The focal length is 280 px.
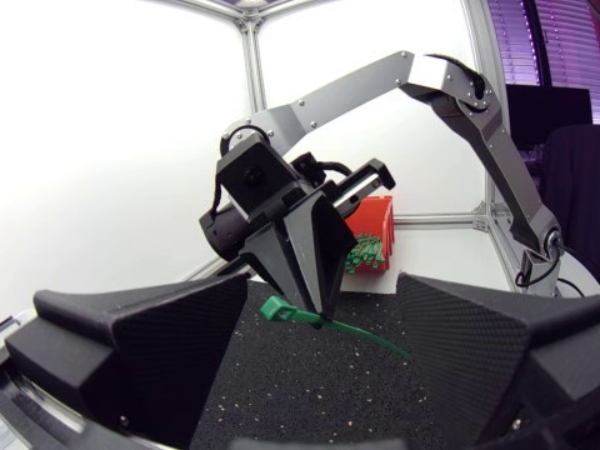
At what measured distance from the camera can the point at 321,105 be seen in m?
0.297

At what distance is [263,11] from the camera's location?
2.447 ft

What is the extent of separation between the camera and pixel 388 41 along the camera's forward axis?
66.6 centimetres

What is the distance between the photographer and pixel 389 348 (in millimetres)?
369

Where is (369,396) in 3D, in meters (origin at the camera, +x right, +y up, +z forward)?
(0.082, -0.217, 0.301)

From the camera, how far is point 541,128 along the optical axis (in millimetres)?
1159

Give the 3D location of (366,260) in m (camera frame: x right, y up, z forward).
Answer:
(0.116, -0.063, 0.481)

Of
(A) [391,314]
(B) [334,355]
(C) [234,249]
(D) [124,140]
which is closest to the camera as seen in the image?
(C) [234,249]

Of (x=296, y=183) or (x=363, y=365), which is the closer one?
(x=296, y=183)

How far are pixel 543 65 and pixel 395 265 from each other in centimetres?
251.1

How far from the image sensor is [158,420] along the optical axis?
4.5 centimetres

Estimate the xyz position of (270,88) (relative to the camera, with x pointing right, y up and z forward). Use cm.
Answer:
(-10.5, 45.7, 87.0)

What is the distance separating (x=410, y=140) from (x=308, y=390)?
2.287ft

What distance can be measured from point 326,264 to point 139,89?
0.601 meters

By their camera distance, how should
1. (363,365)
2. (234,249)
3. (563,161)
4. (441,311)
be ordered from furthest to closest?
(563,161) → (363,365) → (234,249) → (441,311)

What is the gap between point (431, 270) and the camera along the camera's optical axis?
0.566 meters

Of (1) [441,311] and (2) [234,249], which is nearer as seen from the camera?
(1) [441,311]

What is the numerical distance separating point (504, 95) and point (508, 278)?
1.614ft

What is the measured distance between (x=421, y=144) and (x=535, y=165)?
115.9 cm

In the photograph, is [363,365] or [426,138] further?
[426,138]

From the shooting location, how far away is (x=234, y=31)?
0.764 meters

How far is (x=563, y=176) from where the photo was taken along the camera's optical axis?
617mm

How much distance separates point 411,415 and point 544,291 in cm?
29.7
